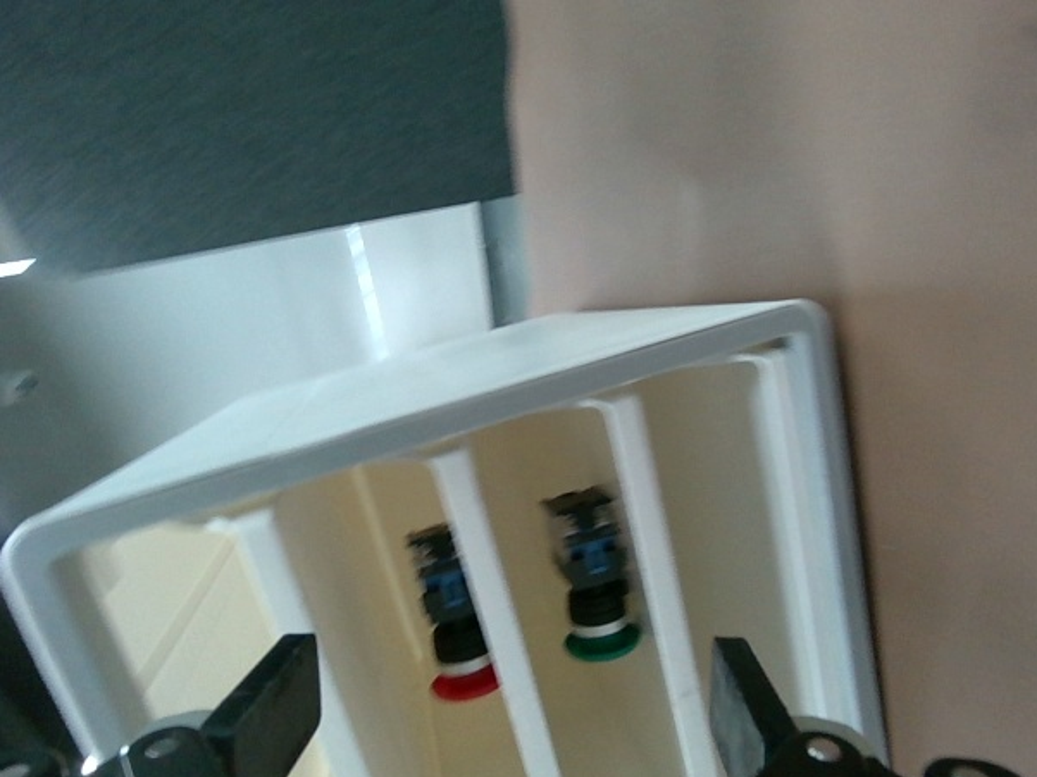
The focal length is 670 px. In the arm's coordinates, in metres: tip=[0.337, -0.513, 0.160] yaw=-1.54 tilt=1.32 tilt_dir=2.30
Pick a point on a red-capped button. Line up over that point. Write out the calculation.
Red-capped button: at (452, 622)
Spot straight below the gripper: (1033, 494)
Offset right in the picture ≈ -0.091 m
Offset up in the picture ≈ -0.120 m
Picture right, in the arm's axes = (cos(yaw), sin(yaw)) = (cos(-1.54), sin(-1.54)) = (0.031, -1.000)
Picture up, in the arm's axes = (-sin(yaw), cos(yaw)) = (1.000, 0.031)
Move = offset right × picture right + offset up × picture up = -0.091 × (0.031, -1.000) + (-0.120) × (1.000, 0.031) = (-0.123, 0.087) m
New position = tip + move = (0.337, -0.513) + (-0.123, 0.087) = (0.214, -0.426) m
Length of the move = √((-0.123)² + 0.087²) = 0.151 m
Lined up already (within 0.02 m)? 0.151 ≥ 0.02, so no
